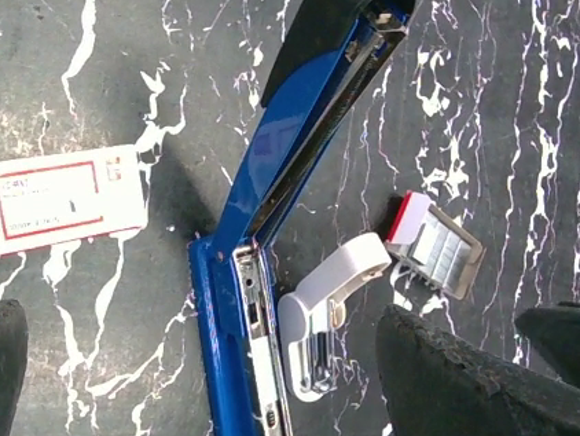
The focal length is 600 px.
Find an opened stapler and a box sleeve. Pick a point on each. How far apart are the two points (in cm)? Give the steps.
Opened stapler: pixel (283, 158), depth: about 22.5 cm
Box sleeve: pixel (61, 202), depth: about 25.1 cm
Gap in the image plane: about 9.2 cm
Depth gap = 25.1 - 22.5 = 2.6 cm
Total distance = sqrt(gap in the image plane^2 + depth gap^2) = sqrt(9.2^2 + 2.6^2) = 9.6 cm
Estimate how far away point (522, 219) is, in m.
0.43
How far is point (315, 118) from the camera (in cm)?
21.1
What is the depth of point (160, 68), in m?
0.28
